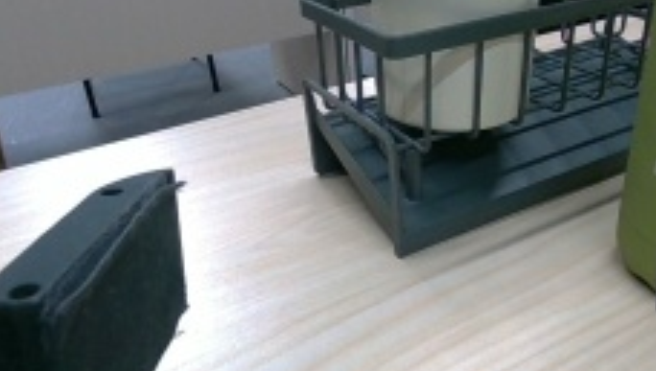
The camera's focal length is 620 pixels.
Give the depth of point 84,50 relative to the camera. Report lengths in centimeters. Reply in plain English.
The depth of point 84,50 is 147.3 centimeters.
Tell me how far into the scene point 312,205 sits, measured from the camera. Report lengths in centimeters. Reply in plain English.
The depth of point 312,205 is 33.4 centimeters.
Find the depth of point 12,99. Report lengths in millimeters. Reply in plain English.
Seen from the camera, point 12,99 lies at a depth of 2359 millimeters.
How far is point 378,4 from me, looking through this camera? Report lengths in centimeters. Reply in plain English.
Along the camera's viewing axis, point 378,4 is 27.4 centimeters out.
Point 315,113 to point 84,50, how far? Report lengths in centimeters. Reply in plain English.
The segment joining point 315,113 and point 84,50 has a length of 129.6 centimeters.
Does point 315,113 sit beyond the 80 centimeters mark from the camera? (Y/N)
N
